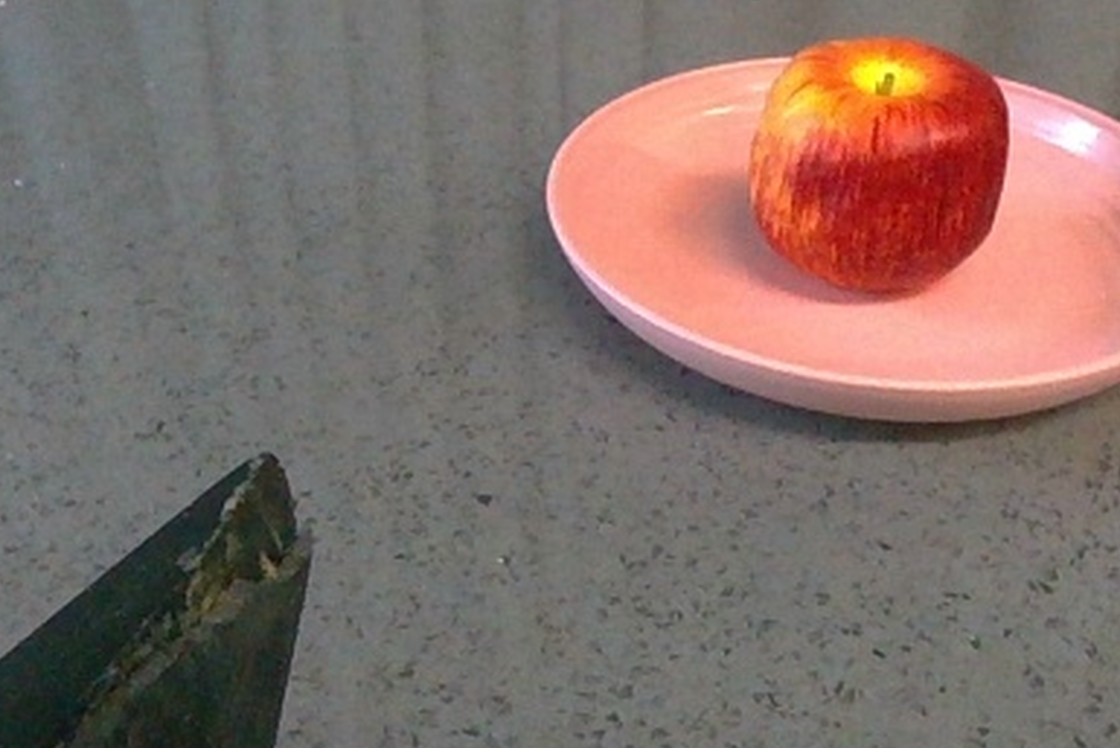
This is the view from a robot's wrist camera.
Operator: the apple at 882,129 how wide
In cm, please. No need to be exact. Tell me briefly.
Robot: The width across the apple at 882,129 works out to 7 centimetres.
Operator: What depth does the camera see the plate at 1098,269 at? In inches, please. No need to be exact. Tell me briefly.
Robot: Along the camera's viewing axis, the plate at 1098,269 is 13 inches out.
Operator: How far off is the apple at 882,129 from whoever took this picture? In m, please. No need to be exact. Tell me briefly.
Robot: In camera coordinates, the apple at 882,129 has a depth of 0.29 metres.
